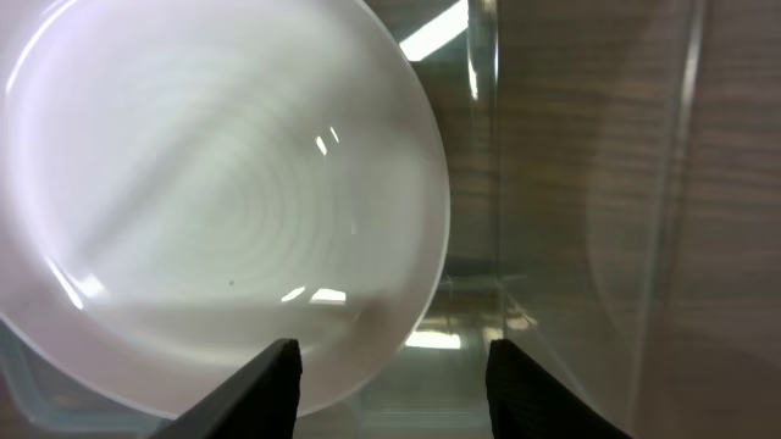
[request] how far r the fingers from the white plate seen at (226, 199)
Answer in cm. No need to be exact. Format: JSON
[reply] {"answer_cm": 9}
